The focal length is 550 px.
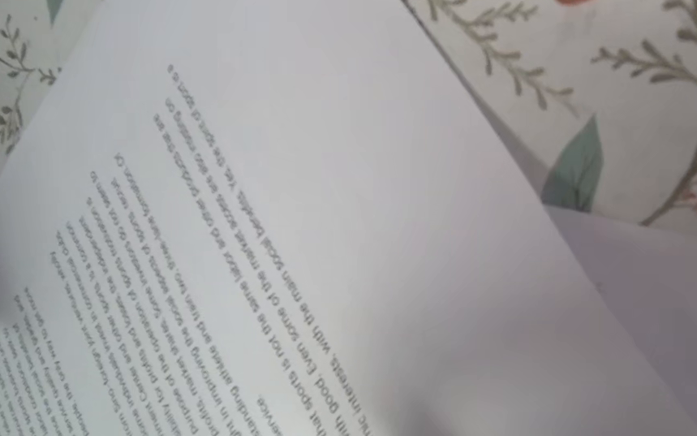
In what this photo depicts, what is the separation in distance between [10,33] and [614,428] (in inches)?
9.14

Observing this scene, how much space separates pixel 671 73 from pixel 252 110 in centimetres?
10.3

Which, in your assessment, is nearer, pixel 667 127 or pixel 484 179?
pixel 667 127

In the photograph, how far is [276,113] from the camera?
0.15 m

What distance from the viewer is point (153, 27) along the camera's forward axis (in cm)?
18.0

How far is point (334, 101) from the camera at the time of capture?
0.14m

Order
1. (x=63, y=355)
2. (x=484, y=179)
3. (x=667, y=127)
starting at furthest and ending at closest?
1. (x=63, y=355)
2. (x=484, y=179)
3. (x=667, y=127)

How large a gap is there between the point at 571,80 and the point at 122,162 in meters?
0.14

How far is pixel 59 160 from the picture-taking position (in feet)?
0.68

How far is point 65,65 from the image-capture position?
207 millimetres

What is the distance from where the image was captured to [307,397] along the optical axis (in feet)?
0.45

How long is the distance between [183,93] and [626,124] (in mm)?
123

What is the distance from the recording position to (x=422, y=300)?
0.12 meters

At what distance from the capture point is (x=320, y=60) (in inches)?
5.58

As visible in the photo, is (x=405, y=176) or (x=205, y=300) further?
(x=205, y=300)

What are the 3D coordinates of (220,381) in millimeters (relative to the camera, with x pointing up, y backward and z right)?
(-42, -157, -32)

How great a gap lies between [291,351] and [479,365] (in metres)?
0.05

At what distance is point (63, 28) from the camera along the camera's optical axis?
0.21 m

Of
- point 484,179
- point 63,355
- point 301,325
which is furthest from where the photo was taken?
point 63,355

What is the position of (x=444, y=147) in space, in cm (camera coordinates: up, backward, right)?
(1.4, -11.9, 2.2)

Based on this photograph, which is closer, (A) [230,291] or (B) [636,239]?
(B) [636,239]

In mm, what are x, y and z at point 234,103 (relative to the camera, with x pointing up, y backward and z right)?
(28, -159, -28)
